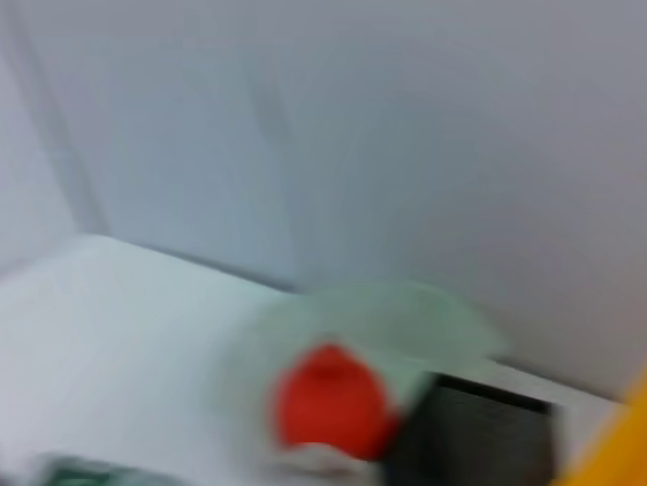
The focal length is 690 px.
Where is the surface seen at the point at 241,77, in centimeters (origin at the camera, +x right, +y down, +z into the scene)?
(-7.1, -14.3, 60.5)

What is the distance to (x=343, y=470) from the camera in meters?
0.482

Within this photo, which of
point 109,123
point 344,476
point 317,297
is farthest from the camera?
point 109,123

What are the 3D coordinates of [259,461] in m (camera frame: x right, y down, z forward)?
(-0.046, 0.158, 0.508)

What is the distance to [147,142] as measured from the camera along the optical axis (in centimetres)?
75.3

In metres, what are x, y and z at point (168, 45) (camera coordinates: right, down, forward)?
(-0.142, -0.182, 0.647)

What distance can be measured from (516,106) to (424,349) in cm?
20.7

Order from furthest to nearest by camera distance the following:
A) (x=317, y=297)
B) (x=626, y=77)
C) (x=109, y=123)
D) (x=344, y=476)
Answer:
(x=109, y=123), (x=317, y=297), (x=344, y=476), (x=626, y=77)

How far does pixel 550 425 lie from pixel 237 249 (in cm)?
45.1

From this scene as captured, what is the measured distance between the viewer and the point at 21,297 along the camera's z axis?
0.816 m

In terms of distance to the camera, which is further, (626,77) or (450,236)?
(450,236)

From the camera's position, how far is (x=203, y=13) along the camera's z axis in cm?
59.7

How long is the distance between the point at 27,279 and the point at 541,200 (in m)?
0.643

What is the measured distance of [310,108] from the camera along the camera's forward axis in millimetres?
570

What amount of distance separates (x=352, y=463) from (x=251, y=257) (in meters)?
0.334

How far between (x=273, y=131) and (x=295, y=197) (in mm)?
64

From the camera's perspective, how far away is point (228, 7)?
57.4 centimetres

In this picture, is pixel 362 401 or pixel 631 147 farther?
pixel 362 401

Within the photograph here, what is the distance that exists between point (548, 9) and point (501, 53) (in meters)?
0.041

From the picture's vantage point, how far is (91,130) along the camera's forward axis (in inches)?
32.27

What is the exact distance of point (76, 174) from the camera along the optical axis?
901 mm

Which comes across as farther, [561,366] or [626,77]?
[561,366]

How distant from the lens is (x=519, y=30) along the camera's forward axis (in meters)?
0.423
